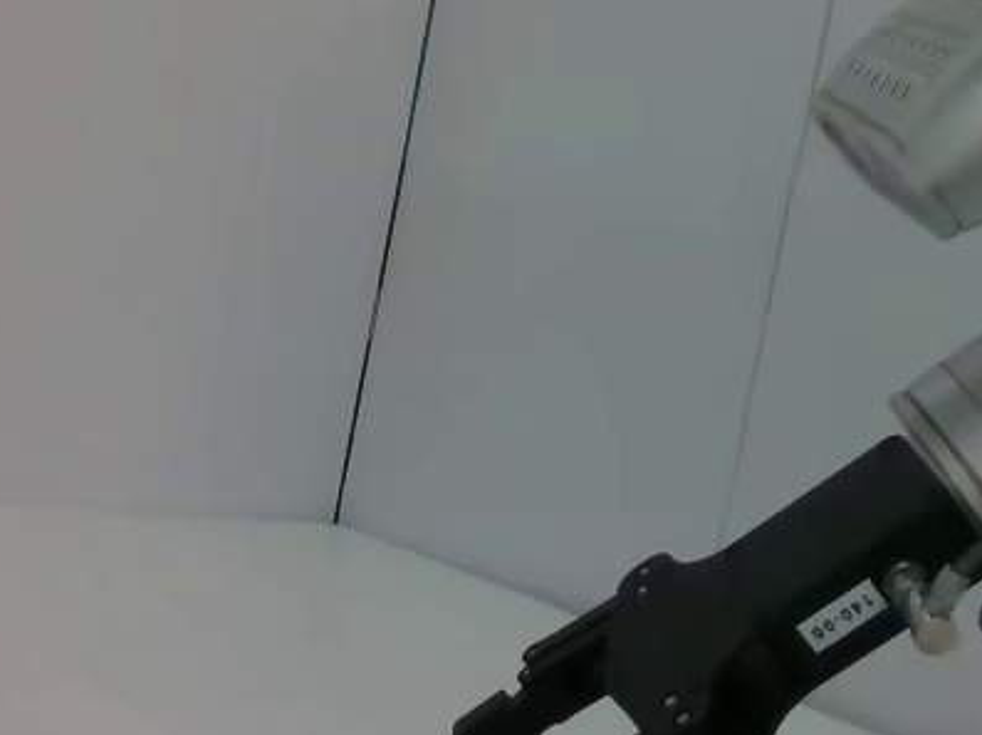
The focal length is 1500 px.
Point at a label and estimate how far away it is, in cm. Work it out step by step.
Location: (864, 602)
Opposite edges: (808, 639), (878, 593)
Size in the image = sqrt((878 - 808)^2 + (639 - 593)^2) = 84 px
Actual size ≈ 2.4 cm
Depth = focal length * actual size / size in the image = 1500 * 2.4 / 84 = 42.9 cm
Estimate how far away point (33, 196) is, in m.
1.062
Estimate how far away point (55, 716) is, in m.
0.642
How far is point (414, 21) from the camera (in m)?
1.274
